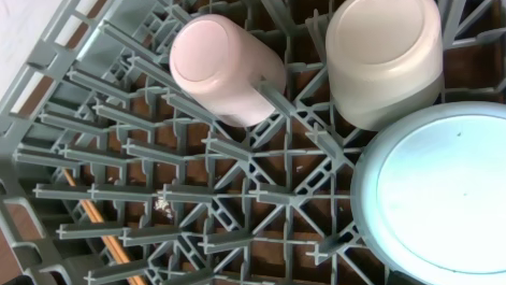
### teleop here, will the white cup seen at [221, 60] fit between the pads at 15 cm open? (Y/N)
Y.

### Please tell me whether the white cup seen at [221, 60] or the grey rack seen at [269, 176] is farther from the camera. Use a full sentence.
Between the white cup seen at [221, 60] and the grey rack seen at [269, 176], the greater distance from the camera belongs to the grey rack.

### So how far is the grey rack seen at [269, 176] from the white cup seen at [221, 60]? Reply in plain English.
Straight-line distance, the grey rack seen at [269, 176] to the white cup seen at [221, 60]: 11.7 cm.

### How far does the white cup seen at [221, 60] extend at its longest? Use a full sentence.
The estimated length of the white cup seen at [221, 60] is 9.1 cm.

